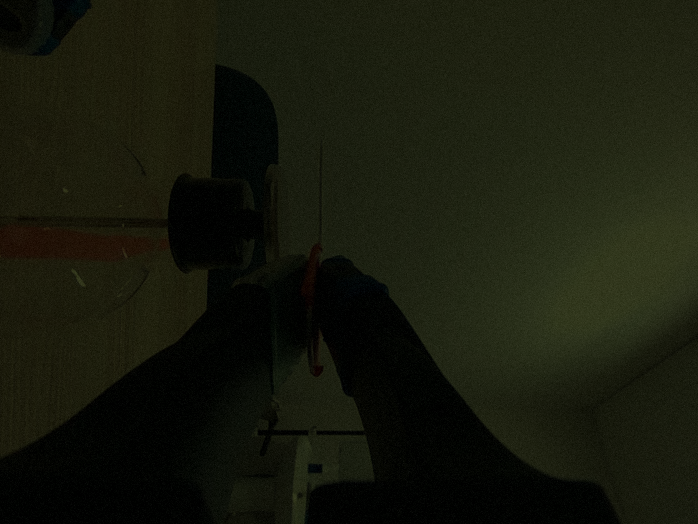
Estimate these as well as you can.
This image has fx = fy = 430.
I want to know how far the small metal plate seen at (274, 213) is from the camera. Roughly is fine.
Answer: Somewhere near 16 cm.
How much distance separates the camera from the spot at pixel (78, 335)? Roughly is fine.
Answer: About 28 cm from the camera.
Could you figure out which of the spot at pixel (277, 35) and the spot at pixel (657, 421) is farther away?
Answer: Probably the spot at pixel (657, 421).
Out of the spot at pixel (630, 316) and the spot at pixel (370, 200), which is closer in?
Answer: the spot at pixel (370, 200)
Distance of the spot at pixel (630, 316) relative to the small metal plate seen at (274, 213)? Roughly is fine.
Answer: Somewhere around 213 cm.
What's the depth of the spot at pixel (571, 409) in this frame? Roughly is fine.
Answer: It's 269 cm away.
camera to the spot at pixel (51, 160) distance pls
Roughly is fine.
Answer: 16 cm or so.
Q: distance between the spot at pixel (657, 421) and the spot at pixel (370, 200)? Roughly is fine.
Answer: My estimate is 198 cm.
